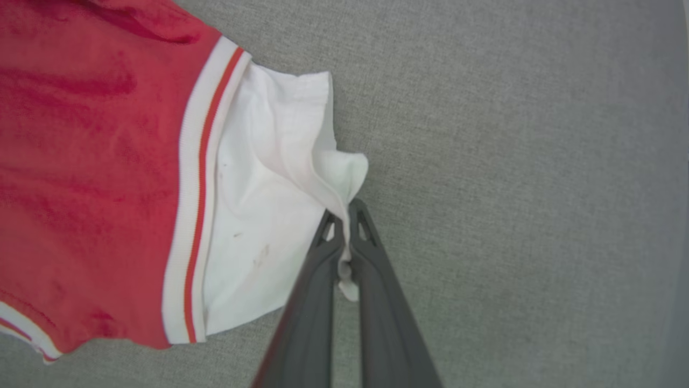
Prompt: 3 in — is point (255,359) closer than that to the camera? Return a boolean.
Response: False

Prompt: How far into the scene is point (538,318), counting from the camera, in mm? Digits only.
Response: 152

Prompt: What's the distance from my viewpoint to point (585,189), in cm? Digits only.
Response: 16.3

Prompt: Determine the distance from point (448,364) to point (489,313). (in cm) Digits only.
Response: 3.7

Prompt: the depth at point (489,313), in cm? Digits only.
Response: 14.9

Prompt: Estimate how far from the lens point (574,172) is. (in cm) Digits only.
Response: 16.3

